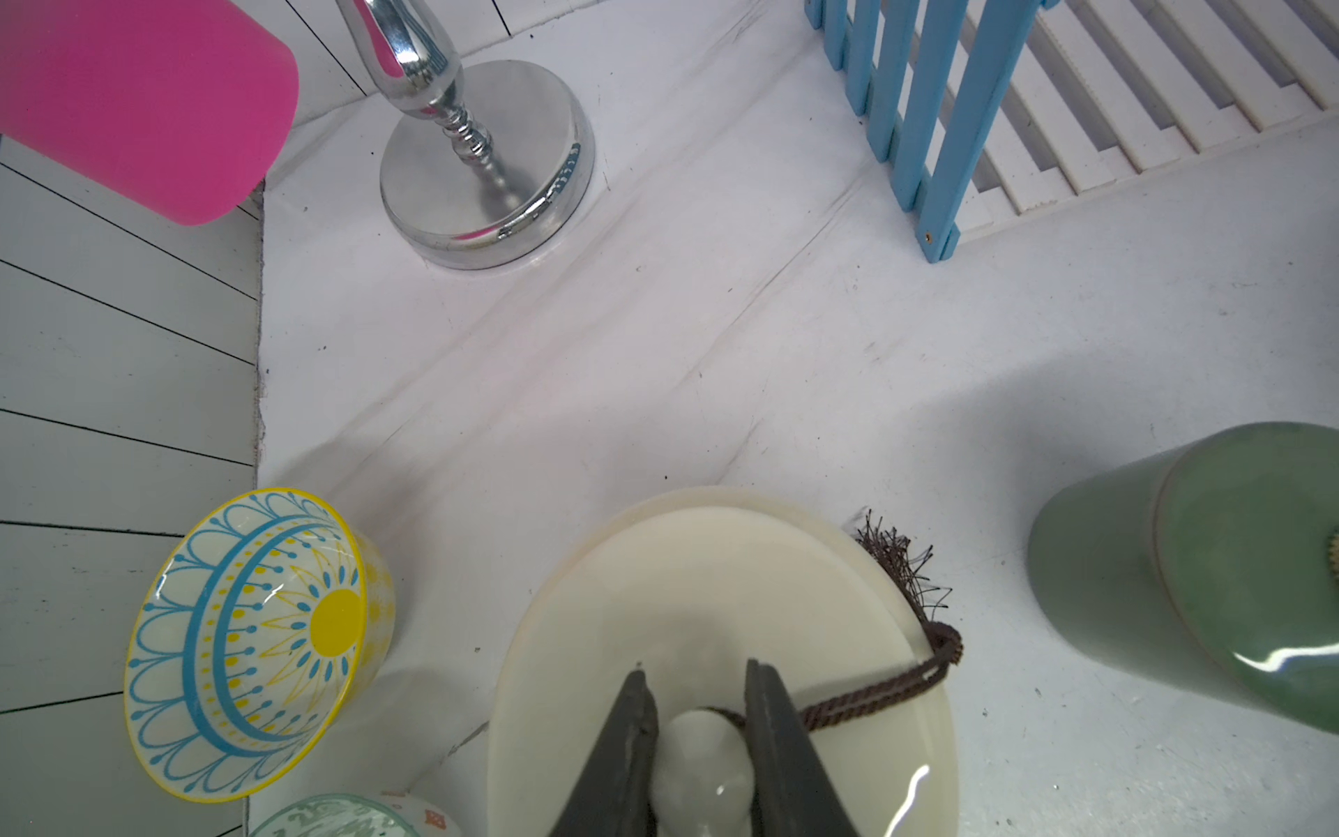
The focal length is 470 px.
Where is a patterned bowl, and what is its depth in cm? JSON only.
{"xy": [267, 614], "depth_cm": 25.0}
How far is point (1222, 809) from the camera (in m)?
0.181
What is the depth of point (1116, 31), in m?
0.267
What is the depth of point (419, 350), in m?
0.294
